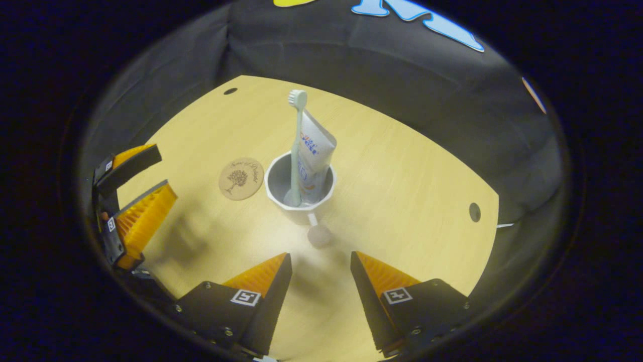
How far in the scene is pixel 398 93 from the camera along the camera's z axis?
1.077 feet

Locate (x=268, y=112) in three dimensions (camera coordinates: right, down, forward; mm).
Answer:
(-140, -213, 359)

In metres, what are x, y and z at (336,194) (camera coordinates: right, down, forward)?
(0.024, 0.018, 0.274)

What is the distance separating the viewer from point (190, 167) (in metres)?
0.284

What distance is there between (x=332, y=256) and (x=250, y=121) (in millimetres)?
378

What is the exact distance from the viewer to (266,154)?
30.5 cm

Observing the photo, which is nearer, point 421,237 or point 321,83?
point 421,237

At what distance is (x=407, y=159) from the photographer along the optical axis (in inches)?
12.25

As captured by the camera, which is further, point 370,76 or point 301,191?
point 370,76

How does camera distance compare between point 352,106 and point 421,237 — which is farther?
point 352,106

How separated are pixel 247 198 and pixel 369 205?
214mm

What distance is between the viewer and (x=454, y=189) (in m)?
0.280

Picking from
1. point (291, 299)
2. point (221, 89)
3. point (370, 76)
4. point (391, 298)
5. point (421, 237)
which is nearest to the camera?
point (391, 298)

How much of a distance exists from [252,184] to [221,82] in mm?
803

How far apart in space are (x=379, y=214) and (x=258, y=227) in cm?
20.5

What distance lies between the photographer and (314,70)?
40.3 centimetres

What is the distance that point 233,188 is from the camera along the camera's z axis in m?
0.268

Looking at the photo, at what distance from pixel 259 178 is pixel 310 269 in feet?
0.653

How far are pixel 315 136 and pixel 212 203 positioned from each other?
0.847 feet

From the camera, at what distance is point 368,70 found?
1.037ft

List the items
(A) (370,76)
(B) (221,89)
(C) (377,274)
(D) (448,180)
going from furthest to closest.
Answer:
1. (B) (221,89)
2. (A) (370,76)
3. (D) (448,180)
4. (C) (377,274)

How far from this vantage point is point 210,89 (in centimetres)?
58.8

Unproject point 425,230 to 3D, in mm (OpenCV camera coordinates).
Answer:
(190, 94, 244)
